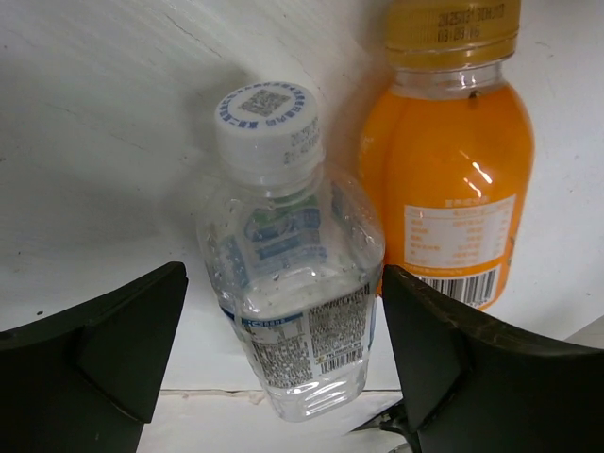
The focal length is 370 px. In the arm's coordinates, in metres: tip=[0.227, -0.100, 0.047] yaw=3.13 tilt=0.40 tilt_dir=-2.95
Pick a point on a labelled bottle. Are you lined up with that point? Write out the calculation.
Labelled bottle: pixel (290, 233)
Where the gripper would land: (281, 271)
Offset right in the picture ≈ 0.000 m
Offset up in the picture ≈ 0.033 m
Picture right, in the arm's axes = (cos(yaw), sin(yaw)) = (cos(3.13), sin(3.13)) = (-1.000, 0.012)
Picture up, in the arm's axes = (-sin(yaw), cos(yaw)) = (-0.012, -1.000)
Move = offset right * picture right + offset up * picture up = 0.000 * (-1.000, 0.012) + 0.033 * (-0.012, -1.000) = (0.000, -0.033) m
Target = tip + move = (0.227, -0.100) + (0.000, -0.033) = (0.227, -0.133) m
Length of the move = sqrt(0.000^2 + (-0.033)^2) = 0.033 m
Lined up (within 0.02 m)? 0.033 >= 0.02, so no
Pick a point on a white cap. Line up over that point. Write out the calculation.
White cap: pixel (267, 122)
Where the gripper would land: (281, 271)
Offset right in the picture ≈ -0.002 m
Offset up in the picture ≈ 0.068 m
Picture right, in the arm's axes = (cos(yaw), sin(yaw)) = (cos(3.13), sin(3.13)) = (-1.000, 0.012)
Picture up, in the arm's axes = (-sin(yaw), cos(yaw)) = (-0.012, -1.000)
Move = offset right * picture right + offset up * picture up = -0.002 * (-1.000, 0.012) + 0.068 * (-0.012, -1.000) = (0.001, -0.068) m
Target = tip + move = (0.227, -0.100) + (0.001, -0.068) = (0.228, -0.168) m
Length of the move = sqrt(0.001^2 + (-0.068)^2) = 0.068 m
Already lined up (within 0.02 m)? 0.068 >= 0.02, so no
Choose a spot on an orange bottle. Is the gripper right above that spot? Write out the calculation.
Orange bottle: pixel (445, 158)
Where the gripper would land: (281, 271)
Offset right in the picture ≈ 0.054 m
Offset up in the picture ≈ 0.049 m
Picture right, in the arm's axes = (cos(yaw), sin(yaw)) = (cos(3.13), sin(3.13)) = (-1.000, 0.012)
Picture up, in the arm's axes = (-sin(yaw), cos(yaw)) = (-0.012, -1.000)
Move = offset right * picture right + offset up * picture up = 0.054 * (-1.000, 0.012) + 0.049 * (-0.012, -1.000) = (-0.055, -0.048) m
Target = tip + move = (0.227, -0.100) + (-0.055, -0.048) = (0.172, -0.148) m
Length of the move = sqrt((-0.055)^2 + (-0.048)^2) = 0.073 m
Lined up (within 0.02 m)? 0.073 >= 0.02, so no
